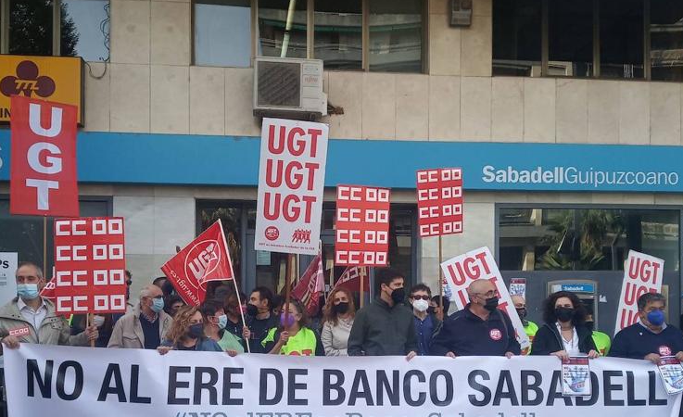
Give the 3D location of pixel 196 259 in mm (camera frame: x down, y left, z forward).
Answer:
(567, 1604, 9911)

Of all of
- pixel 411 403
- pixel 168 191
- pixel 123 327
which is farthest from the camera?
pixel 168 191

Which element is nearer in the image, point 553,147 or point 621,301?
point 621,301

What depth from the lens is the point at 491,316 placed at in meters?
7.84

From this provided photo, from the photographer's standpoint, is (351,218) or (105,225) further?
(351,218)

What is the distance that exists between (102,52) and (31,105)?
5.12m

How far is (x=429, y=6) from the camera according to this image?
505 inches

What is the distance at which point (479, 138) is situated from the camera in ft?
41.8

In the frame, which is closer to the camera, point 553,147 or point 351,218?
point 351,218

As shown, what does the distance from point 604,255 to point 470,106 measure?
2.97 meters

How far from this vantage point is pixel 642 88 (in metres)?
13.2

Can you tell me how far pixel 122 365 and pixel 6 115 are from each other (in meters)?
5.91

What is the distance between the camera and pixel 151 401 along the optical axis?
6.96 meters

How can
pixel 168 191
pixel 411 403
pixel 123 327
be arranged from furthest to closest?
pixel 168 191, pixel 123 327, pixel 411 403

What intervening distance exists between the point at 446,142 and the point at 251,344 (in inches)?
176

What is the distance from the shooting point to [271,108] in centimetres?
1210

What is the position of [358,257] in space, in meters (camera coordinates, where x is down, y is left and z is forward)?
(0.52, -0.18, 9.68)

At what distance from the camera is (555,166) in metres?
12.7

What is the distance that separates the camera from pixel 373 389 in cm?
720

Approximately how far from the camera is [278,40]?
13.0 meters

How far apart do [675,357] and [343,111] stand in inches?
241

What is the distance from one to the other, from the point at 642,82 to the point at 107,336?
846 cm

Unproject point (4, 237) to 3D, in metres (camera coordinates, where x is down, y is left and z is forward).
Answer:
(0.39, 4.49, 11.97)
